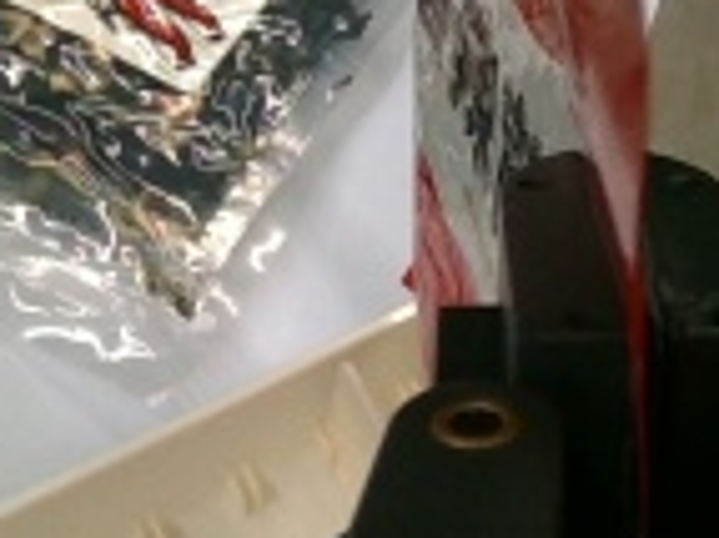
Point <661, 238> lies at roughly 3.5in from the camera.
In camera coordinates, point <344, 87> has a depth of 14.2in.
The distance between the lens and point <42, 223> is 12.9in.
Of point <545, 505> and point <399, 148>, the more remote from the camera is point <399, 148>.
